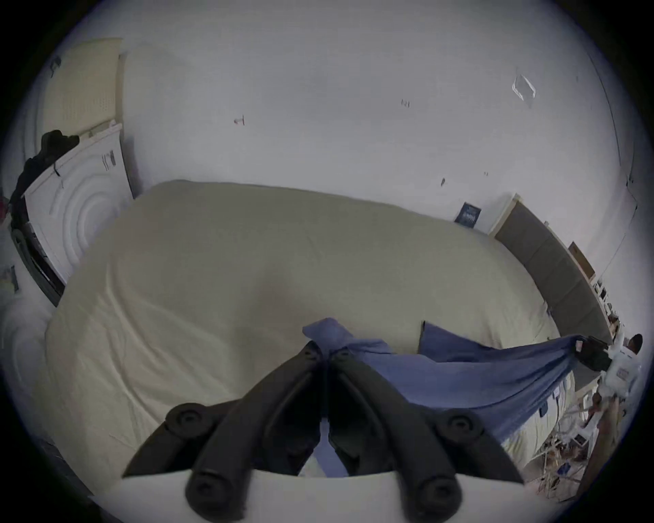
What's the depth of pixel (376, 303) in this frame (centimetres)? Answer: ~42.8 cm
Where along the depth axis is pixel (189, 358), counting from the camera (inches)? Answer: ~10.0 in
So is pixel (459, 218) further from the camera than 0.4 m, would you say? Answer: yes
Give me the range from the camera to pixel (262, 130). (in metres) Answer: ~0.633 m
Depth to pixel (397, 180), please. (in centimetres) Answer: ~81.9 cm
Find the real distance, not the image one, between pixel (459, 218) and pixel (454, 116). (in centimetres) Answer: ~60.5 cm
